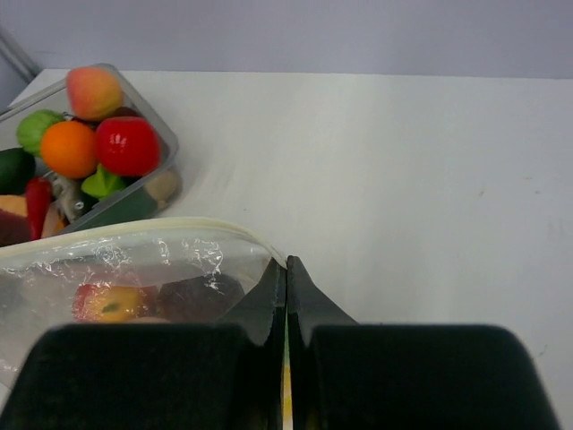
Please compute the straight-line distance between pixel (521, 16) and pixel (389, 175). Measure in inches. Reply in plain English.
It comes to 10.7 inches.

Please compute the straight-line distance between pixel (506, 71) and pixel (379, 19). Measure in inches. Reply in plain English.
It comes to 8.1 inches.

Please compute the straight-line distance between pixel (161, 168) and pixel (268, 274). Measure in inches. Reply in plain English.
It comes to 13.3 inches.

whats closer to the camera pixel (521, 16) or pixel (268, 274)
Reply in plain English.
Pixel (268, 274) is closer.

What depth does the camera see pixel (506, 71) at, in inches? Reply in plain English.
20.4 inches.

What is the depth value of pixel (148, 154), in inches? Reply in plain English.
I'd estimate 17.4 inches.

i need the depth for pixel (389, 175)
Measure in inches. Reply in plain English.
Roughly 18.1 inches.

